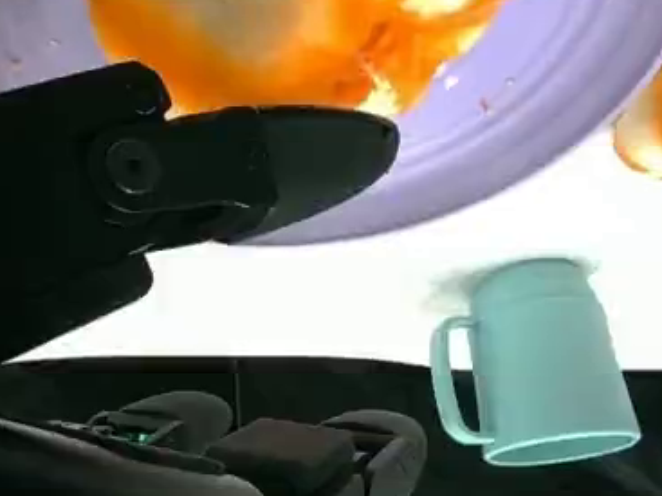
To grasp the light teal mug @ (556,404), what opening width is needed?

3.7 inches

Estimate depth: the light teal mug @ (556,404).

13.4 inches

